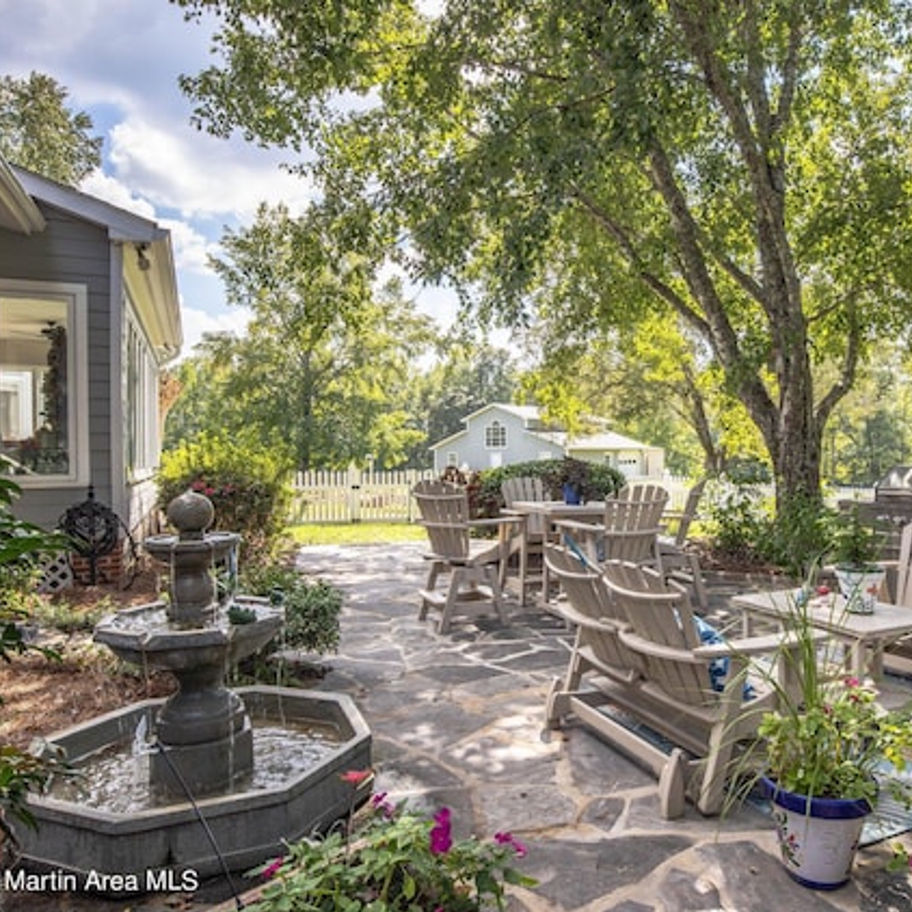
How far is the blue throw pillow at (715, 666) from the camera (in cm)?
311.9
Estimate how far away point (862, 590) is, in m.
3.90
